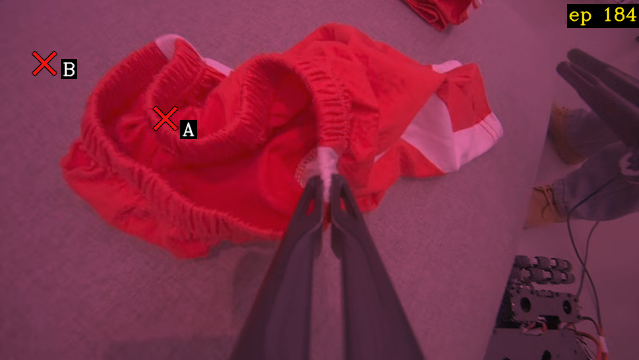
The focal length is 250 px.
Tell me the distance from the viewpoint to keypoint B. 154 millimeters
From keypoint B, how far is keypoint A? 118 millimeters
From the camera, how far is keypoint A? 127 millimeters
